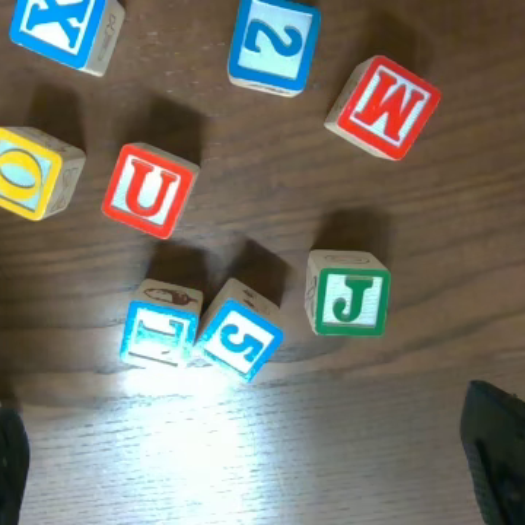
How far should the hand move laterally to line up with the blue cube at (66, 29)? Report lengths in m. Left: 0.06 m.
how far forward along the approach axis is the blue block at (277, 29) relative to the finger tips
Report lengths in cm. Around 12 cm.
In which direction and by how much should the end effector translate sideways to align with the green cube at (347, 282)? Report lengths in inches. Right: 2 in.
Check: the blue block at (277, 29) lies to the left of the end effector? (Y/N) N.
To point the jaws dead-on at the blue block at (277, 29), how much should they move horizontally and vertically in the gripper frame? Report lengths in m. Right: 0.02 m, up: 0.08 m.
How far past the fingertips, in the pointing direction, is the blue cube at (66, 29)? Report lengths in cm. Around 12 cm.
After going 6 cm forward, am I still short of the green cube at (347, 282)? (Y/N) Y.
